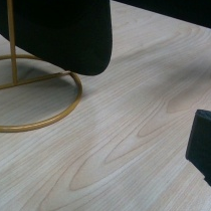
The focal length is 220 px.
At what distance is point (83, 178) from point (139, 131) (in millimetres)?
82

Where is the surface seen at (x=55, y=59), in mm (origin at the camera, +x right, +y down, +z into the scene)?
(-55, -50, 234)

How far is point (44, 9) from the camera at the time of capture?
20.6 centimetres

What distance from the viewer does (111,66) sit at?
13.02 inches

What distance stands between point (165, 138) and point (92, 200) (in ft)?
0.33

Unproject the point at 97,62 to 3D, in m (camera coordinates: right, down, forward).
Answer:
(-0.008, -0.043, 0.224)

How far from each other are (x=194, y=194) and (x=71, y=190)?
94mm

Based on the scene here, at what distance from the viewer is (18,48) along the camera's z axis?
13.14 inches

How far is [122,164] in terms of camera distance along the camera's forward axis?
189mm

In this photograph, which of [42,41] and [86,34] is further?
[42,41]

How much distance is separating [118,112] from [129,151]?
0.06 m

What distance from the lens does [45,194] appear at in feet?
0.50

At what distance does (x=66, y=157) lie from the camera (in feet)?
0.60

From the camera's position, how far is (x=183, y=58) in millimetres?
392

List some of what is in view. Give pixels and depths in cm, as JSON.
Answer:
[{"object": "gold stand", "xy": [13, 96], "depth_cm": 23.6}]

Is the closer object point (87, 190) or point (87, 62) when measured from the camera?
point (87, 190)

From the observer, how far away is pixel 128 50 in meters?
0.39
